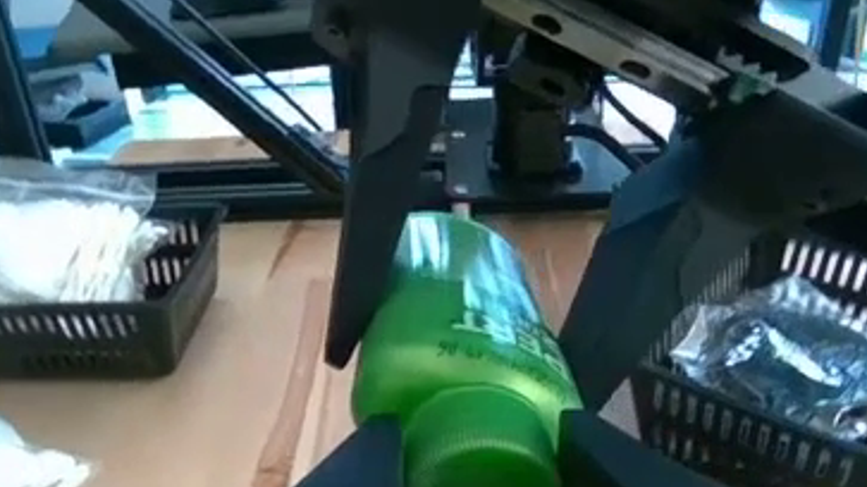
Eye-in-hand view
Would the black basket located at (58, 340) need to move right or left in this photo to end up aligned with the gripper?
Right.
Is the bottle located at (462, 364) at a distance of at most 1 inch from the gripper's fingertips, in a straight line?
Yes.
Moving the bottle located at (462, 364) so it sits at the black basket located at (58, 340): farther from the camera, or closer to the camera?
Farther.
